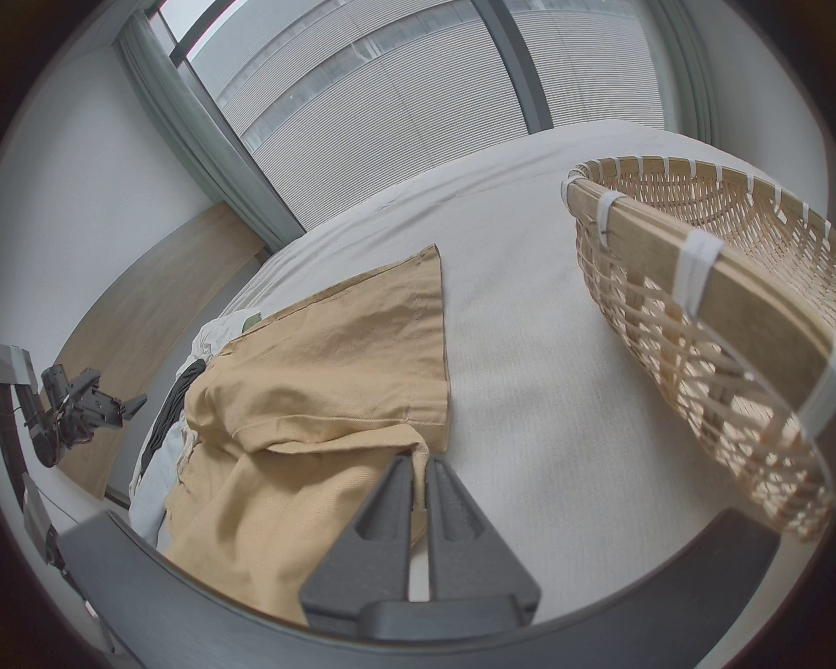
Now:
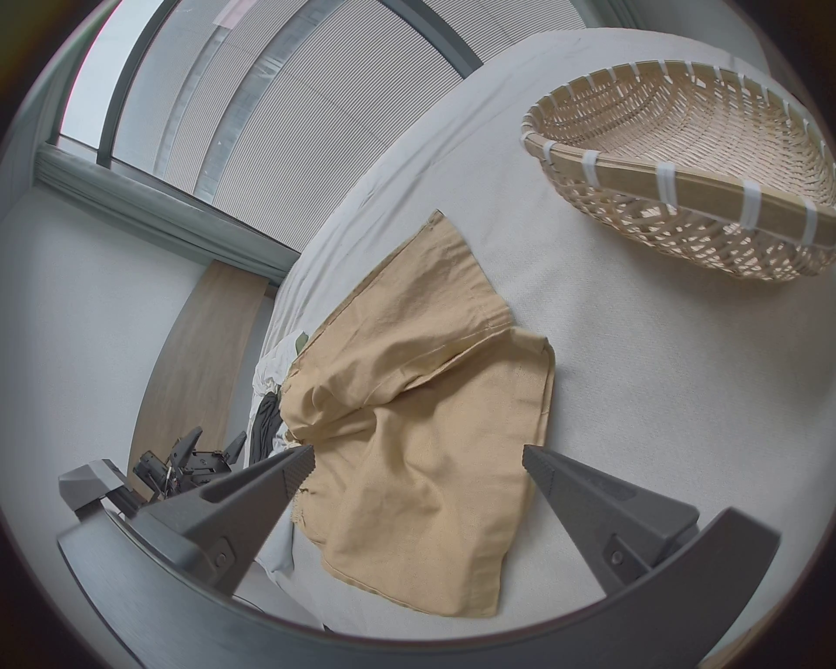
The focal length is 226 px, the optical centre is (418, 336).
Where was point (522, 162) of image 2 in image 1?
[552, 227]
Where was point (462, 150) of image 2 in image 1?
[493, 194]
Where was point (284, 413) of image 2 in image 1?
[187, 394]
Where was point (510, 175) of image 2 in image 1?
[532, 238]
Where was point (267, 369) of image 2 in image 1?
[209, 335]
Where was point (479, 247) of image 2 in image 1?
[456, 310]
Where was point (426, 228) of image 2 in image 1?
[413, 261]
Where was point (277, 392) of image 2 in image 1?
[206, 364]
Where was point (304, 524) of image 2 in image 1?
[170, 514]
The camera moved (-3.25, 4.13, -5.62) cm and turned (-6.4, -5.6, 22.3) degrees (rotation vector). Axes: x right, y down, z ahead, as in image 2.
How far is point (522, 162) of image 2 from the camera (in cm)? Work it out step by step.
Match in image 1: (552, 227)
Lens distortion: too large to triangulate
Depth ≈ 22.6 cm
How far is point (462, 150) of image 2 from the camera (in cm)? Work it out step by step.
Match in image 1: (493, 194)
Lens distortion: too large to triangulate
Depth ≈ 34.0 cm
